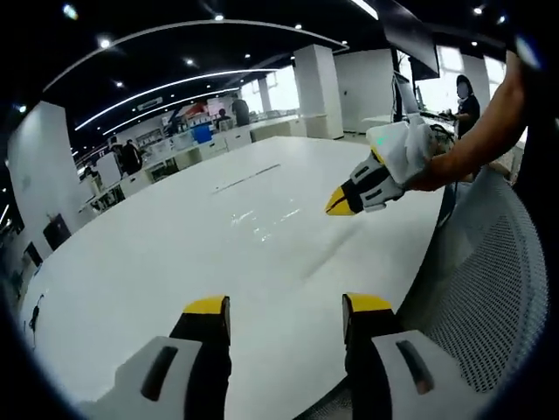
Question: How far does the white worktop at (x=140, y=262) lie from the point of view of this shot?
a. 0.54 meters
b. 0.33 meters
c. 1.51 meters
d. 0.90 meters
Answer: b. 0.33 meters

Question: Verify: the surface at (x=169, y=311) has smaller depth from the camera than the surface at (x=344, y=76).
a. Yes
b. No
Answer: a. Yes

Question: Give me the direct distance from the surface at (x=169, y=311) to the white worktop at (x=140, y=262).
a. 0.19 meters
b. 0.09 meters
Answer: a. 0.19 meters

